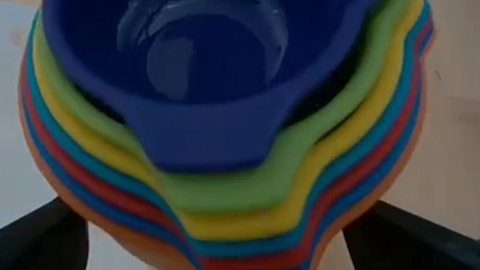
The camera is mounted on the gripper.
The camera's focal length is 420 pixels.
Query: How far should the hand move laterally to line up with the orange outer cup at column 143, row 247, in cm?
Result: left by 1.8
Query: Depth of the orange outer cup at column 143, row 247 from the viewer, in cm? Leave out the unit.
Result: 7.5
